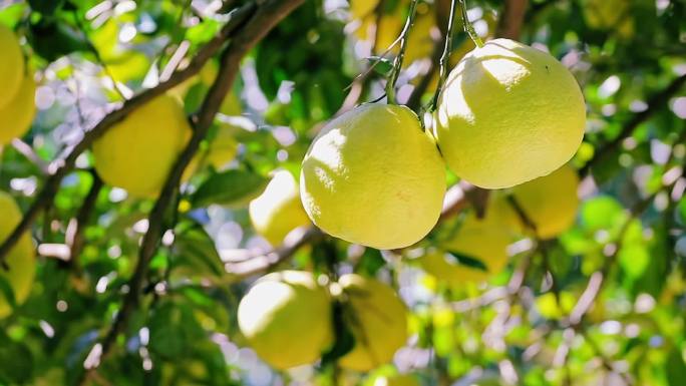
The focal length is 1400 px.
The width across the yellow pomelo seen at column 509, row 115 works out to 0.14 metres.
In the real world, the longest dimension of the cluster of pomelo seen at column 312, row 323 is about 0.23 metres.
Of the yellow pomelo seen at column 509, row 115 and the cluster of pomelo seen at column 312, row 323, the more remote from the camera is the cluster of pomelo.
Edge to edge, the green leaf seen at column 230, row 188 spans 0.05 metres.
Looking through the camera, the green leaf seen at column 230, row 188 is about 1.84 metres away.
